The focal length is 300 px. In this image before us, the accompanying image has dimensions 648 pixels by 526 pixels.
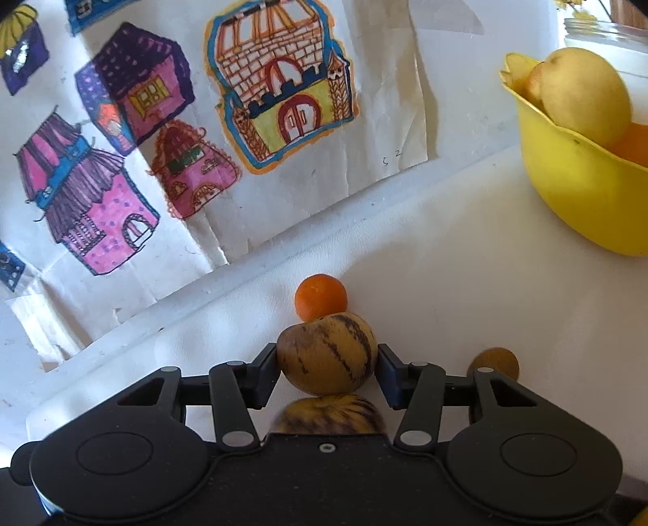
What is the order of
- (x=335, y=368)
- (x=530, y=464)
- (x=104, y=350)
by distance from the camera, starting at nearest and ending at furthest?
(x=530, y=464) → (x=335, y=368) → (x=104, y=350)

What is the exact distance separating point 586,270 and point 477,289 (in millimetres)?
90

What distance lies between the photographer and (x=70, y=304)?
6.49 inches

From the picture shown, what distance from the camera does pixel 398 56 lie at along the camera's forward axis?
0.154 m

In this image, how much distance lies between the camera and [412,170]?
9.01 inches

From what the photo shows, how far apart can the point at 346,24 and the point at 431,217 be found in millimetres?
153

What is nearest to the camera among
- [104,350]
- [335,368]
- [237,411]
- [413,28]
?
[237,411]

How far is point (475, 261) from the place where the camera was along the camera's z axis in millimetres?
189

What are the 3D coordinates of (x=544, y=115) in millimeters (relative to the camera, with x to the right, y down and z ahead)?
(119, -90, 116)

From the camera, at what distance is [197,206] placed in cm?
16.9

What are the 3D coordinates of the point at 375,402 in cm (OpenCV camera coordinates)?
(2.5, 6.5, 14.9)

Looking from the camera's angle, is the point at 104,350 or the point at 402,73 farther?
the point at 104,350

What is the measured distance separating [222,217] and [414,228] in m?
0.137

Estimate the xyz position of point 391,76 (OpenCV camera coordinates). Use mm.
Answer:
(42, -133, 163)

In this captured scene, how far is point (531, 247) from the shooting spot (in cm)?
18.0

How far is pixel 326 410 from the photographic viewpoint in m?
0.110

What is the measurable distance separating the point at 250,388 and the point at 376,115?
0.588 feet

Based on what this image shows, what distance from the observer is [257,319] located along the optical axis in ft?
0.689

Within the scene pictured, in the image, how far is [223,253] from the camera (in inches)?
7.73

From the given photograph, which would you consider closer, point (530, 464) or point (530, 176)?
point (530, 464)

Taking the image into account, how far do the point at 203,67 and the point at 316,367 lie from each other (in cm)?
15.8

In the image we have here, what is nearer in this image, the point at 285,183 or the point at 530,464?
the point at 530,464

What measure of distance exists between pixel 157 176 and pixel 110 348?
174mm
